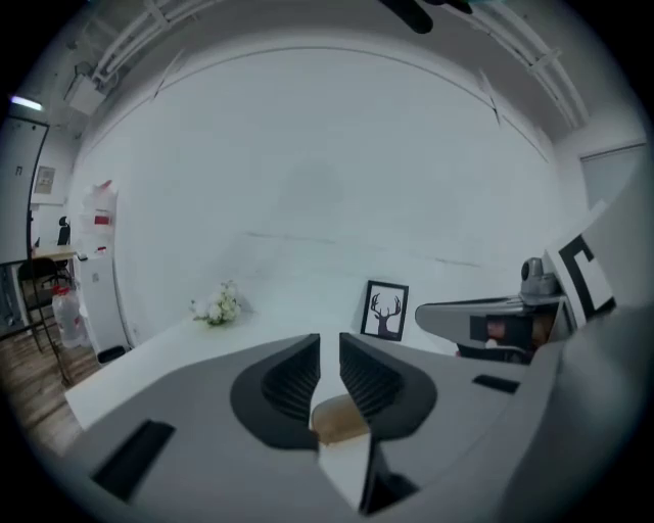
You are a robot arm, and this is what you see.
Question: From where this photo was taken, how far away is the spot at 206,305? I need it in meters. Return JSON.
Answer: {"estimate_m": 0.390}

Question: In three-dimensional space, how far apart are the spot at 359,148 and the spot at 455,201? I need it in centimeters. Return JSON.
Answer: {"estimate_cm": 44.2}

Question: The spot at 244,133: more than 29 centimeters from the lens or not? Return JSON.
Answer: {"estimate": true}

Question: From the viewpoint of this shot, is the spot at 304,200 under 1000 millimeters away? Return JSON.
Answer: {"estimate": true}

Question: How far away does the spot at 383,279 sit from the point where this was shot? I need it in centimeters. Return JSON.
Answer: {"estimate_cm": 53.8}

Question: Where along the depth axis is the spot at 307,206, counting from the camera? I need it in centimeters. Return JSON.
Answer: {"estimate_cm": 51.2}

